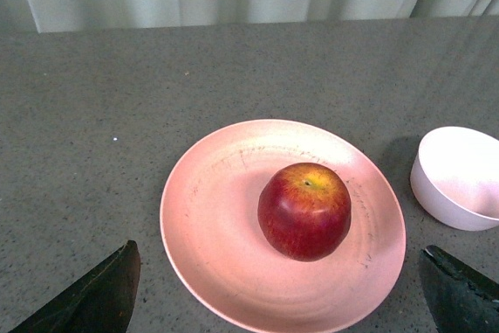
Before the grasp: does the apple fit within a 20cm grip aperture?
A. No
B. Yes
B

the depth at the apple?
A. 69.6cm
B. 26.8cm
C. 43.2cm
B

